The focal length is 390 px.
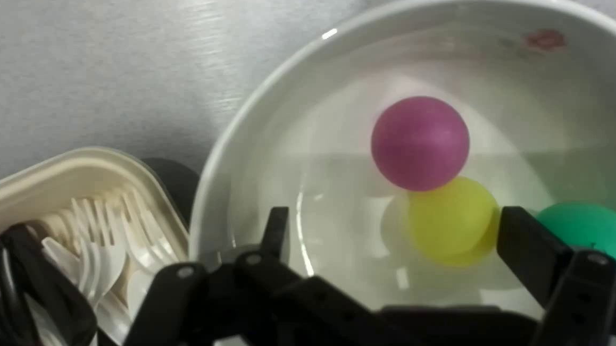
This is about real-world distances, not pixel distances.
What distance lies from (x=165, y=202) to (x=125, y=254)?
0.07m

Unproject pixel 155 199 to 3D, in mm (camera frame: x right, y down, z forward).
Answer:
(-60, 10, 155)

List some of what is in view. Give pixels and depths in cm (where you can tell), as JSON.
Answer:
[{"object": "pink ball", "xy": [419, 143]}, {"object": "yellow ball", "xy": [452, 224], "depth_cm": 15.7}, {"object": "green ball", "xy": [600, 233]}, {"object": "cutlery tray", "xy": [92, 176], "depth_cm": 16.6}]

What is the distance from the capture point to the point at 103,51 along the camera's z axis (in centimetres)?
18.6

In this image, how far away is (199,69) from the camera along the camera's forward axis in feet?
0.61

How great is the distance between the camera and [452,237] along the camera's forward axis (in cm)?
15.8

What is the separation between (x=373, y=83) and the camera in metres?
0.17

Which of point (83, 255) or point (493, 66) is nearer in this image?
point (493, 66)

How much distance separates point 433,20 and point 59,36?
0.552 ft

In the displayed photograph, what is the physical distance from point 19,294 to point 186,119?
12.3cm

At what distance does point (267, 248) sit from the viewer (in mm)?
125

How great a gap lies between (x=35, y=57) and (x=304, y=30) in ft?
0.42

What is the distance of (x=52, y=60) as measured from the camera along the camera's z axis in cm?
18.8

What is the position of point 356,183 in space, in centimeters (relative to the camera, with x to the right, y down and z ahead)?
(2.3, 0.5, 18.6)

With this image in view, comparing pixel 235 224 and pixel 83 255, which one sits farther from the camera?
pixel 83 255

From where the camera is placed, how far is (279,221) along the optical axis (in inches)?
5.57

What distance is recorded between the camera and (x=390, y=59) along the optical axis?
16.0cm

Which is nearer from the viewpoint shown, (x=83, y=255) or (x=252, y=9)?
(x=252, y=9)
